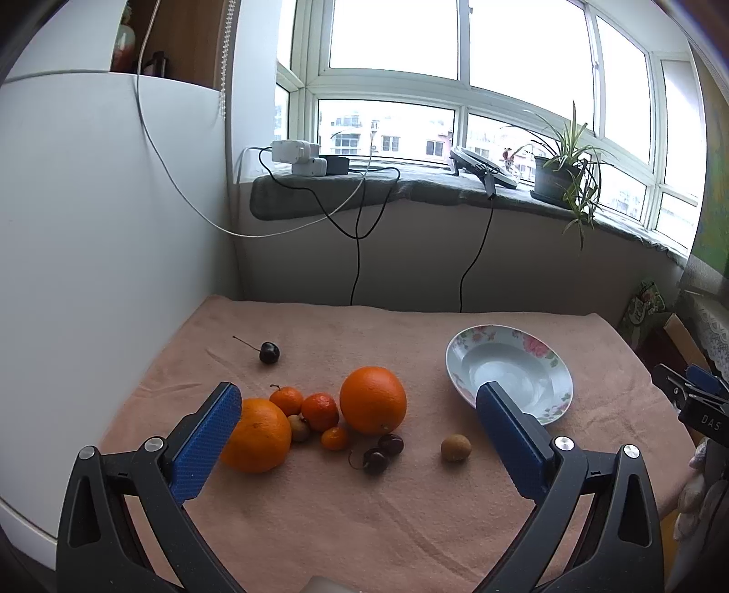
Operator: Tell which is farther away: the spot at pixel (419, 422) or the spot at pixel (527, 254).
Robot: the spot at pixel (527, 254)
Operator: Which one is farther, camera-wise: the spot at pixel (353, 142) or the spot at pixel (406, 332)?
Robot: the spot at pixel (353, 142)
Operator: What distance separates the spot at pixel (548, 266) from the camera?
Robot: around 558 mm
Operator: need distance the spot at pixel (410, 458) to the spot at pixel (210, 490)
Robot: around 191 mm
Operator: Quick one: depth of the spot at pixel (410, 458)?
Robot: around 235 mm
